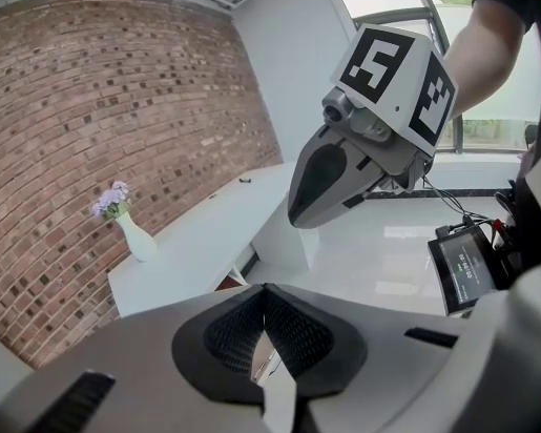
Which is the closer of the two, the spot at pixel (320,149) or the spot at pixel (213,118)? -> The spot at pixel (320,149)
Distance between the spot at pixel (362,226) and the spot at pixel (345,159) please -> Around 1476 mm
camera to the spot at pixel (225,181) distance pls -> Around 1193 mm
